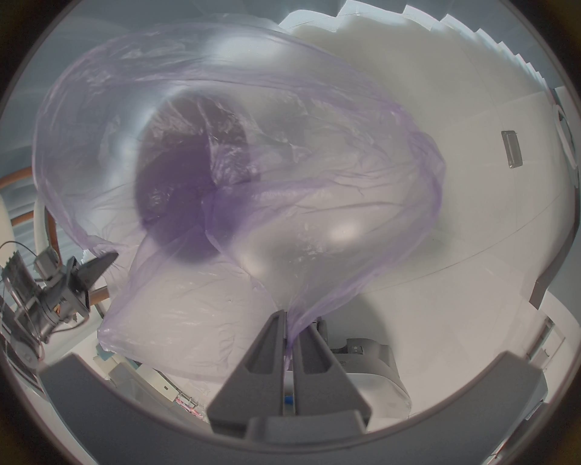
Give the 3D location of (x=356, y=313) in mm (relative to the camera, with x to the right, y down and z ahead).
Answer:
(182, 217, 378)

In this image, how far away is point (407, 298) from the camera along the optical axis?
1.132ft

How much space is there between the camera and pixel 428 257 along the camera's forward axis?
31.7 centimetres

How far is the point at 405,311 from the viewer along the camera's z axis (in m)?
0.347

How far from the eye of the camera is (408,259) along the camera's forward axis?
0.328 m

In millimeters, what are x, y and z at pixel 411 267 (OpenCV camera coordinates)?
(311, 87, 330)

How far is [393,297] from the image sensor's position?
35.1 centimetres

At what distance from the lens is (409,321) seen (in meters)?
0.345

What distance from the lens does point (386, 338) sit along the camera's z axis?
1.174ft

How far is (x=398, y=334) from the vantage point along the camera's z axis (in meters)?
0.349

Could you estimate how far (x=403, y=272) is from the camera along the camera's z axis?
335 mm
